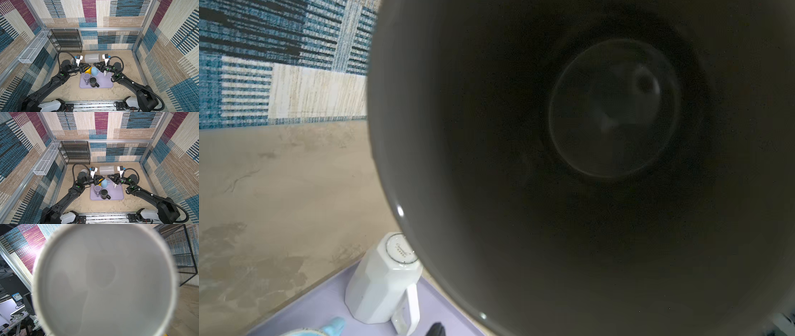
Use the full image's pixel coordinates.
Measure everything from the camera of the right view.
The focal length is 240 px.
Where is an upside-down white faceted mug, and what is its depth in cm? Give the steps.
Pixel: (382, 285)
Edges: (356, 269), (417, 289)
Size in the image = √((417 − 356)² + (289 − 269)²) = 64 px
Physical size ≈ 8.2 cm
Depth = focal length × physical size / size in the image = 240 × 8.2 / 64 = 30.7 cm
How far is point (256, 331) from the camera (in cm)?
26.7
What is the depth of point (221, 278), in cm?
28.4
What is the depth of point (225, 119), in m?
0.431
